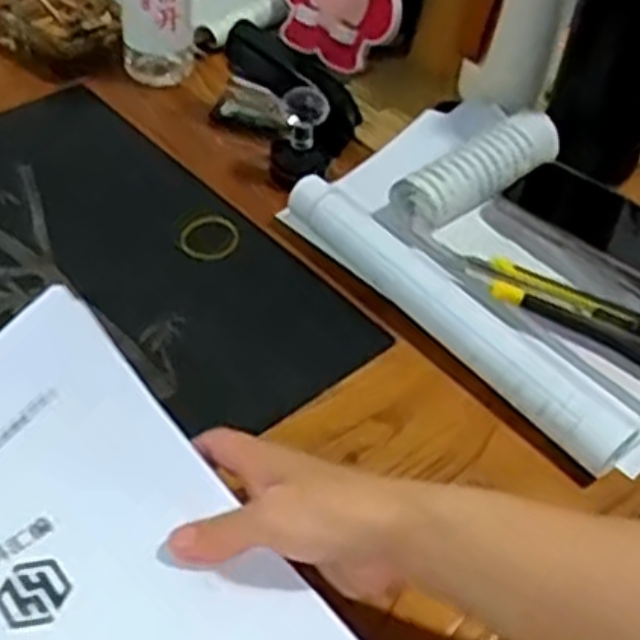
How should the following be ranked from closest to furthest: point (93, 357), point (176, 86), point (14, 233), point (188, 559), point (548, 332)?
point (188, 559), point (93, 357), point (548, 332), point (14, 233), point (176, 86)

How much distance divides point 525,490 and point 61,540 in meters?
0.27

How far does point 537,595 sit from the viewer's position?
418 mm

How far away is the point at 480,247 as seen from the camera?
712mm

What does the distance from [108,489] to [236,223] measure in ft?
0.94

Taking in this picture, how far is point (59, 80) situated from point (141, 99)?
86 millimetres

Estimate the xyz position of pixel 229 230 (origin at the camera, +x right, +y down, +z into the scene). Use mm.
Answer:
(-70, -68, 719)

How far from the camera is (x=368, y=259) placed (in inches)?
26.20

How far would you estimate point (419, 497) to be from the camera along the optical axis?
0.44 m

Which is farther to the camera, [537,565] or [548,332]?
[548,332]

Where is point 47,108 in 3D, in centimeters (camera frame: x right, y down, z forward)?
(-23.9, -18.6, 80.6)

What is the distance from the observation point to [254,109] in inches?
31.93

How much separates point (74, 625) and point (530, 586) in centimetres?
21.1

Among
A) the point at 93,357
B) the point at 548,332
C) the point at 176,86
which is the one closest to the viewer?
the point at 93,357

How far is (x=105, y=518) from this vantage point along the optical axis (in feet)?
1.59

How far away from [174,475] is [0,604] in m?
0.10

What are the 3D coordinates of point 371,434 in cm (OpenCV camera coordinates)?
(3.1, 7.0, 59.1)

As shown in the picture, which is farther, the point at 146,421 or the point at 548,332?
the point at 548,332

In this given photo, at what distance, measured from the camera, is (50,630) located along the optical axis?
1.485 feet

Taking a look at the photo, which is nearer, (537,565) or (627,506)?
(537,565)

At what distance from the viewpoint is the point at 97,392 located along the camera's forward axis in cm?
51.8

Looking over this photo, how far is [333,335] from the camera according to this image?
2.190ft

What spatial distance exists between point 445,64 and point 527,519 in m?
0.54
